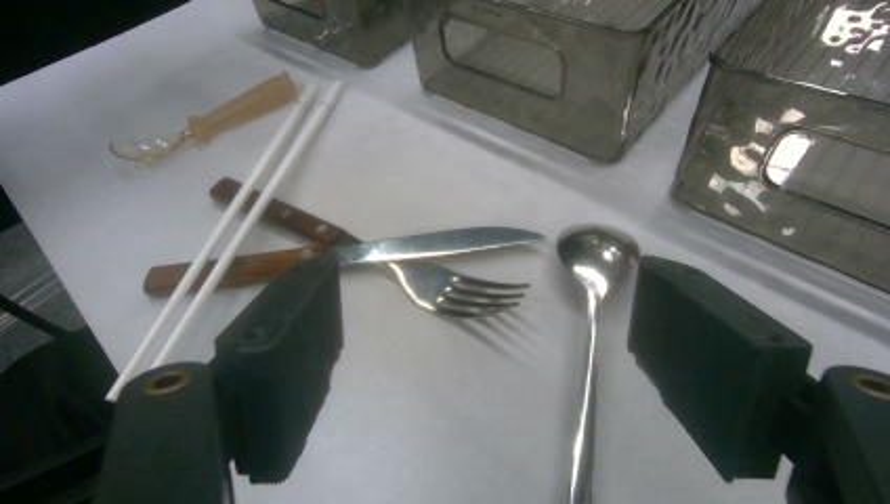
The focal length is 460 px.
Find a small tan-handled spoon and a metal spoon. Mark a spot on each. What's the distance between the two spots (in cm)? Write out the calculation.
Small tan-handled spoon: at (139, 150), depth ≈ 30.6 cm
Metal spoon: at (597, 250), depth ≈ 21.4 cm
Offset across the image ≈ 28.6 cm
Depth offset = 30.6 - 21.4 = 9.2 cm
Total distance = sqrt(offset across the image^2 + depth offset^2) = sqrt(28.6^2 + 9.2^2) = 30.0 cm
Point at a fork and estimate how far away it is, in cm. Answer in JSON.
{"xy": [450, 292], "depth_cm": 21.3}
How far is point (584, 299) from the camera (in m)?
0.206
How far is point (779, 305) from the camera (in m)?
0.191
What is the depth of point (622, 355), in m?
0.187
